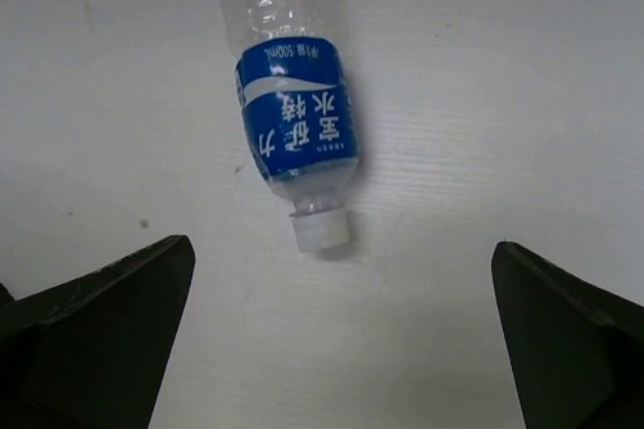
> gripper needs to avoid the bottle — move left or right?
right
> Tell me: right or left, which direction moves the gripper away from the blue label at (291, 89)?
right
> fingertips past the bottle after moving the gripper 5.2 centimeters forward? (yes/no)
no
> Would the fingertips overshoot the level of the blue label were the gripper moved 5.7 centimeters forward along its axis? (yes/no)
no
